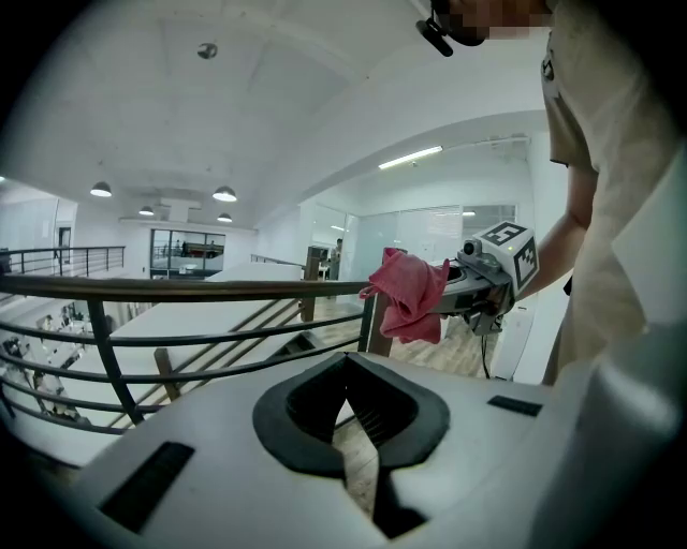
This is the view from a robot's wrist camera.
Of the surface at (378, 202) and the surface at (280, 313), the camera is closer to the surface at (280, 313).
The distance separating the surface at (210, 186) and the surface at (394, 160) is roughly six hundred fourteen centimetres.
The surface at (371, 258) sits four hundred one centimetres from the camera.
The surface at (210, 186) is farther from the camera than the surface at (231, 316) by two hundred forty centimetres.
The distance from the camera to the surface at (367, 224) is four hundred twelve centimetres.
Straight-line distance, the surface at (378, 202) to the surface at (280, 313): three hundred thirty-eight centimetres.
A string stretched from the surface at (231, 316) to the surface at (371, 258) would measure three hundred twenty centimetres.
In camera coordinates, the surface at (394, 160) has a depth of one hundred forty-two centimetres.
